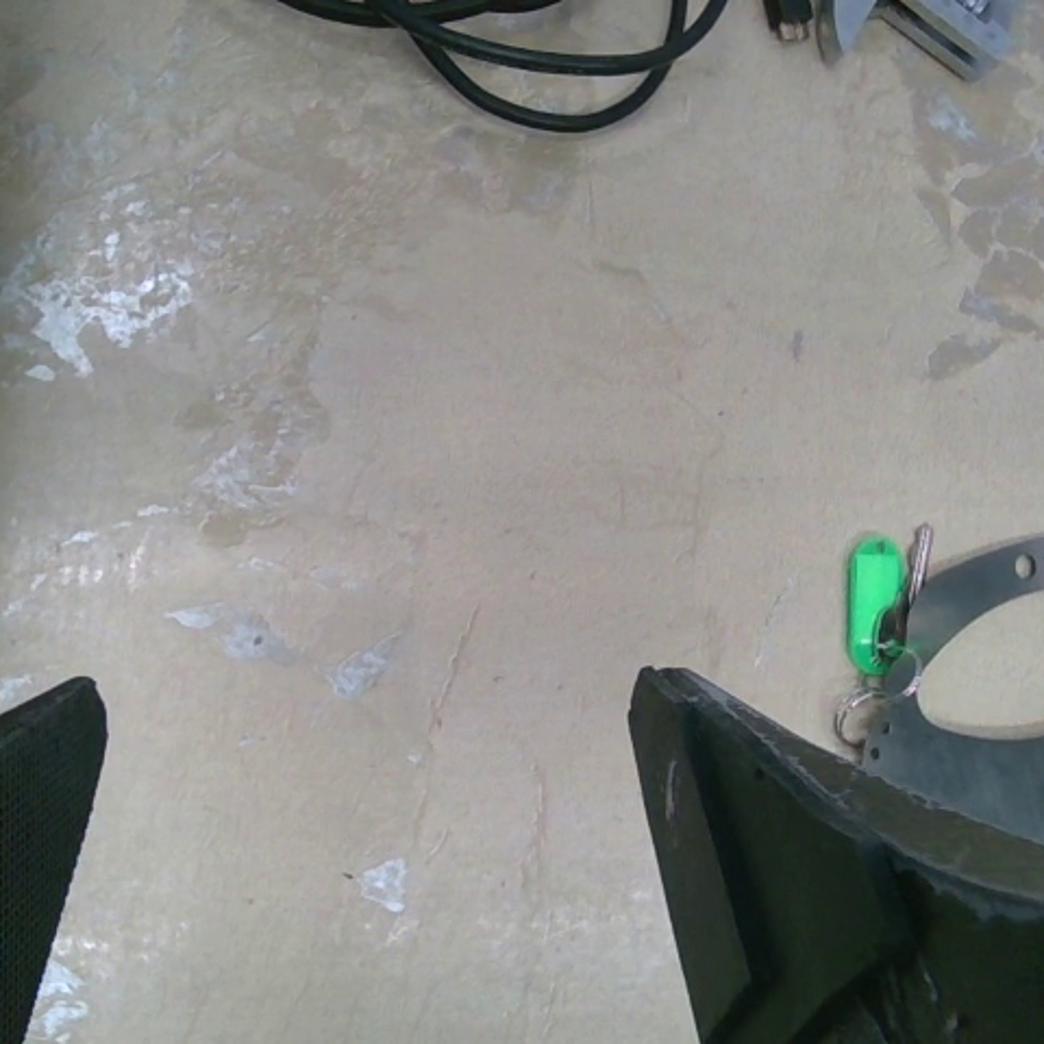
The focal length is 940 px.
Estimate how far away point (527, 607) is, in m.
0.315
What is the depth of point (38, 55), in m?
0.294
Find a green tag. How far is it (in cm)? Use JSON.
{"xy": [875, 564], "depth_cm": 33.2}
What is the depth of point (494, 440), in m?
0.314
